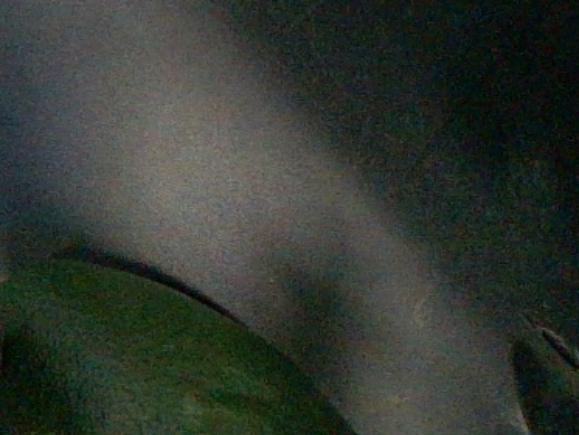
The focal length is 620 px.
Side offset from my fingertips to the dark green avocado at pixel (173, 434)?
The left/right displacement of the dark green avocado at pixel (173, 434) relative to the tool tip is 0.012 metres to the left.
